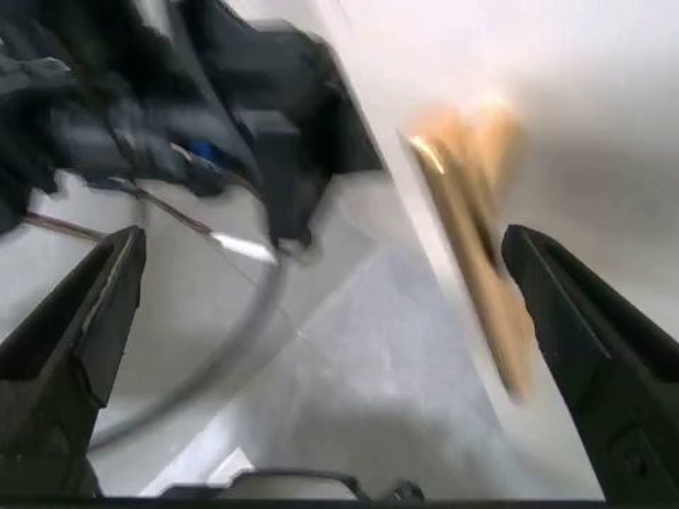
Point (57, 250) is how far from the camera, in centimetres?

53.3

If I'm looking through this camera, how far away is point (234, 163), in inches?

7.4

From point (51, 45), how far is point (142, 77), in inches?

1.4

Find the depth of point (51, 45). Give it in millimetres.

167

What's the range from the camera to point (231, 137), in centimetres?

17.7

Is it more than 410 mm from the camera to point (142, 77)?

No

